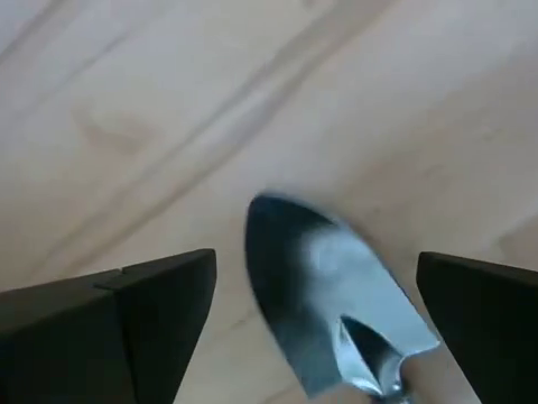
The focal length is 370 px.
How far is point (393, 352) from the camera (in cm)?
12.0
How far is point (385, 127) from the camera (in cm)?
11.1
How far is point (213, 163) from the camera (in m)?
0.12
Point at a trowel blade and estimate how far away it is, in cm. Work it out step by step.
Location: (346, 324)
Edge pixels: (274, 333), (377, 257)
Apparent size = √((377 - 274)² + (333 - 257)²) = 128 px
Actual size ≈ 4.4 cm
Distance = focal length · actual size / apparent size = 370 · 4.4 / 128 = 12.7 cm
